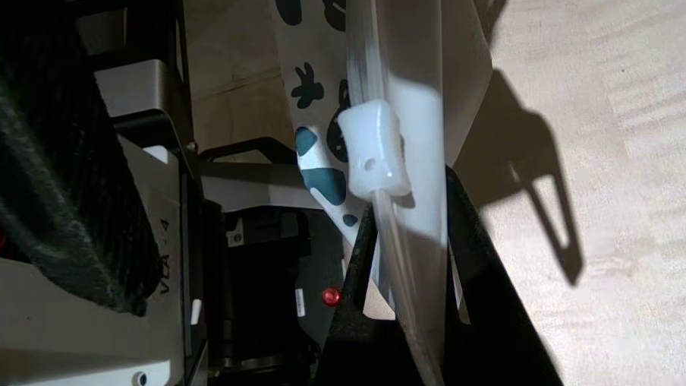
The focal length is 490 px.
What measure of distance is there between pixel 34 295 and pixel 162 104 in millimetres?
221

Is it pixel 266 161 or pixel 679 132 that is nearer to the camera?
pixel 679 132

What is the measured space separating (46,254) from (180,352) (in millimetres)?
359

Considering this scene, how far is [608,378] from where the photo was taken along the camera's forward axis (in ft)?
0.593

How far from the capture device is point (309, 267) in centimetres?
79.4

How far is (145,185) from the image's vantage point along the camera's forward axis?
0.392m

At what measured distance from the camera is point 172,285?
1.319ft

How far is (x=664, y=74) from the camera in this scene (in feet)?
0.690

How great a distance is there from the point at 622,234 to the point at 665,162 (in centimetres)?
3.7

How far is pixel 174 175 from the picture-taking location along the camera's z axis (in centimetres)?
43.8

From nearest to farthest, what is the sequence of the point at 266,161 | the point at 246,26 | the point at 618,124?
the point at 618,124 → the point at 266,161 → the point at 246,26

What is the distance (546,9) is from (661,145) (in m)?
0.086

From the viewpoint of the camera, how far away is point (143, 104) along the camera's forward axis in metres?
0.444

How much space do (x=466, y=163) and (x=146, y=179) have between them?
271 millimetres

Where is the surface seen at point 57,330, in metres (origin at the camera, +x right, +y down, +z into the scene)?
(-0.156, 0.075, 0.278)

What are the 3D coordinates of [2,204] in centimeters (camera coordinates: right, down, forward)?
(-4.4, 0.2, 6.7)

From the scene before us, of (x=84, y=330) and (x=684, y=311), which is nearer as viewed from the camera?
(x=684, y=311)

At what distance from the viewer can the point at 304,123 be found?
145 millimetres

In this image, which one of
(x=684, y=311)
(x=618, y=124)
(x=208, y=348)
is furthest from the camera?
(x=208, y=348)

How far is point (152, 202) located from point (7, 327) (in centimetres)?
16.3

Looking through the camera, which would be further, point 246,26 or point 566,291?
point 246,26

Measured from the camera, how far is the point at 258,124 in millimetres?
1198

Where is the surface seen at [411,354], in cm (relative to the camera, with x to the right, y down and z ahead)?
(1.1, 2.5, 7.6)
